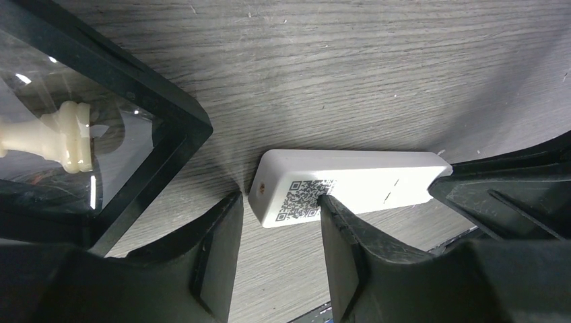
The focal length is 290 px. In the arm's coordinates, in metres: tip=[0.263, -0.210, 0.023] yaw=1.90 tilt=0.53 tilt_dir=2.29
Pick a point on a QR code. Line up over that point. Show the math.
QR code: pixel (303, 198)
Where the gripper would land: (279, 198)
Offset right in the picture ≈ 0.008 m
Offset up in the picture ≈ 0.007 m
Picture right, in the arm's axes = (cos(yaw), sin(yaw)) = (cos(1.90), sin(1.90)) = (-0.323, 0.946)
Picture up, in the arm's axes = (-sin(yaw), cos(yaw)) = (-0.946, -0.323)
Move = offset right * picture right + offset up * picture up = 0.008 * (-0.323, 0.946) + 0.007 * (-0.946, -0.323) = (-0.009, 0.005) m
Target = tip + move = (0.263, -0.210) + (-0.009, 0.005) = (0.254, -0.205) m
Length of the move = sqrt((-0.009)^2 + 0.005^2) = 0.010 m
Lined up already (within 0.02 m)? 0.010 < 0.02, so yes
